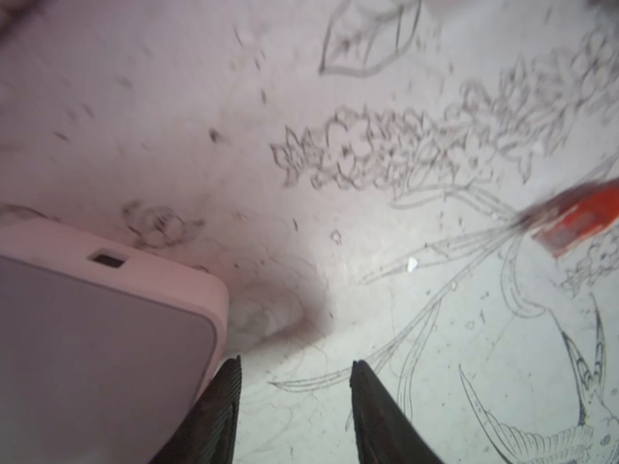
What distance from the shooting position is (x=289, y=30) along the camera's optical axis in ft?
0.267

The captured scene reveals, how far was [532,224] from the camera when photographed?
12.4 centimetres

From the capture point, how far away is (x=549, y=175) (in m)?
0.120

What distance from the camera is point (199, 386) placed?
0.076 metres

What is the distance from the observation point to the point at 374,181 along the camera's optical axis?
10.1cm

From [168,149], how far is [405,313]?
11.3 cm

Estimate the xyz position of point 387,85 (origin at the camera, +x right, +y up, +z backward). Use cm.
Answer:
(2.7, 4.9, -9.3)

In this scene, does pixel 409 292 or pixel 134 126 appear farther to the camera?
pixel 409 292

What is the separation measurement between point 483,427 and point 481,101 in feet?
0.519

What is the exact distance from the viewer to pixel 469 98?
102 millimetres

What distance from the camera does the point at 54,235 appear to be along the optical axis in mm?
71

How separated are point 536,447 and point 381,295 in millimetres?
152

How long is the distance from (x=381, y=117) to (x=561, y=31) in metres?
0.078

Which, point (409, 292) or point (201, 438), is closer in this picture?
point (201, 438)

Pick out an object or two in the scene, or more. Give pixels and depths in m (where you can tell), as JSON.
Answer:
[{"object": "orange cable plug", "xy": [581, 220]}, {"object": "small dark port", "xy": [108, 259], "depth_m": 0.074}]

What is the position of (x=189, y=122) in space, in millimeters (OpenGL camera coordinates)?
(-38, 33, -81)

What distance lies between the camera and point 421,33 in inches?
3.60

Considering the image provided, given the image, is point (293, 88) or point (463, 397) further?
point (463, 397)
